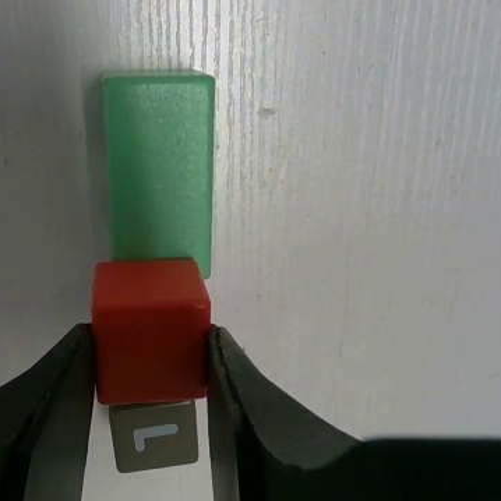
1. To crop the green bar seen at 158,113 out of the photo while keeping the red cube seen at 150,303, which edge should you trim from: bottom or top?
(A) top
(B) bottom
A
2. Would turning the camera right swing it away from or toward the green bar seen at 158,113?
(A) away from
(B) toward
A
3. Hooking the red cube seen at 150,303 and towing it rightward across the picture would take it which way, away from the centre or toward the centre?
(A) toward the centre
(B) away from the centre
A
